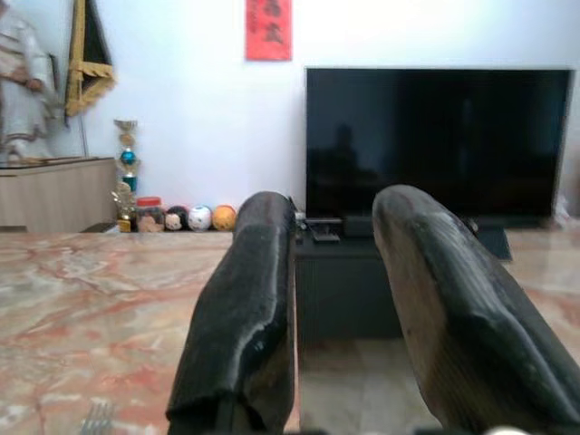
Q1. When you look at this photo, can you tell me which of the two, pixel column 75, row 406 or pixel column 100, row 341, is positioned farther away from the camera that took it?
A1. pixel column 100, row 341

Q2. Quick one: depth of pixel column 114, row 374?
A2. 38.0 centimetres

Q3. How far apart, point to point, are pixel column 143, row 323 and pixel column 62, row 323?
A3. 10.9 centimetres

Q4. Estimate how far from the lens pixel column 143, row 323 is.
A4. 48.8 centimetres

Q5. Let me know the depth of pixel column 23, row 399.
A5. 34.4 centimetres

